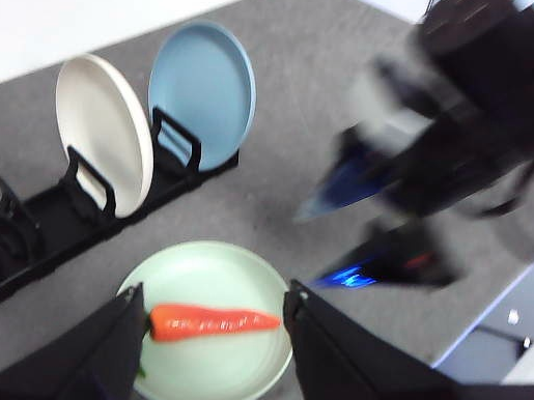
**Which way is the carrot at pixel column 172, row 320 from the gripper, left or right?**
left

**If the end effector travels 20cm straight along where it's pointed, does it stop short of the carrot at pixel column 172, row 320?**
yep

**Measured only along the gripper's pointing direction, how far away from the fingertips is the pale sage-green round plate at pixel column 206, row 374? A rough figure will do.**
around 28cm

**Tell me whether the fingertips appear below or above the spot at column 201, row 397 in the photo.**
above

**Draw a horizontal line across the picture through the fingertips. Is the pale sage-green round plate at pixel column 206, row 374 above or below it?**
below

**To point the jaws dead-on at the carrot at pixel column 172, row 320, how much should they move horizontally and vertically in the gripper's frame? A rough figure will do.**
5cm left, 22cm down

